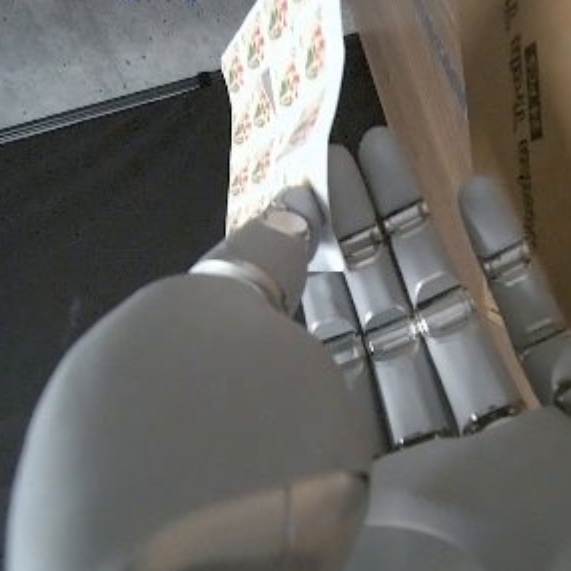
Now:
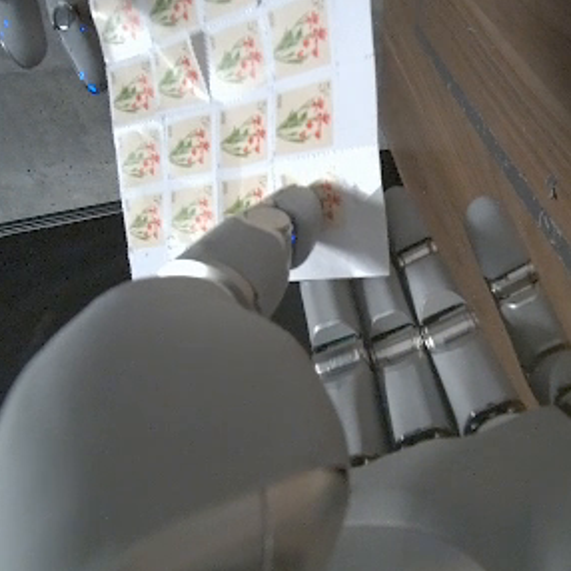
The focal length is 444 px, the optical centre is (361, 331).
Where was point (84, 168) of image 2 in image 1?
[48, 72]
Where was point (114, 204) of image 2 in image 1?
[86, 110]
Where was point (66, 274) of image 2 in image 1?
[47, 186]
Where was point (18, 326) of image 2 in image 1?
[10, 239]
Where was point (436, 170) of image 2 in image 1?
[394, 58]
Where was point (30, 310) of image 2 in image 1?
[19, 223]
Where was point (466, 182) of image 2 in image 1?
[416, 72]
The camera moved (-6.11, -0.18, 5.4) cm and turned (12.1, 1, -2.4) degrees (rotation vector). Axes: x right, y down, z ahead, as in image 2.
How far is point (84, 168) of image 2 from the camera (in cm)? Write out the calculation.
Same point in image 1: (48, 72)
Lens distortion: small, but non-square pixels can throw off triangulation
Depth by eye ≈ 94.1 cm
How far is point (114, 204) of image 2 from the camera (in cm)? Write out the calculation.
Same point in image 1: (86, 110)
Lens distortion: small, but non-square pixels can throw off triangulation
Depth by eye ≈ 92.5 cm
